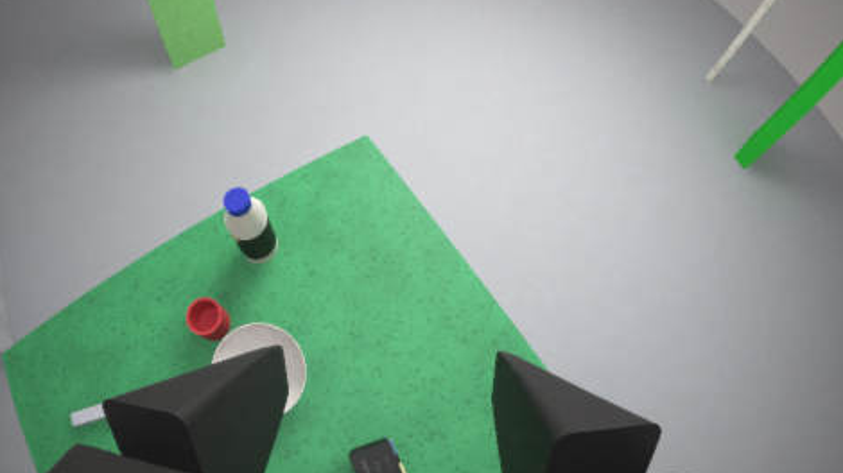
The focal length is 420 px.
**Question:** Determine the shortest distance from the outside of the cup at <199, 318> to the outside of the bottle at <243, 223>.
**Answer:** 2.8 in

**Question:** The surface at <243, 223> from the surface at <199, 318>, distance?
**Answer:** 5.8 in

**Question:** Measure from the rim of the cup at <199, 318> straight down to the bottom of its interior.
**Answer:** 1.3 in

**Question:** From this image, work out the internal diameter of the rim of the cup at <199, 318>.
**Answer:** 1.6 in

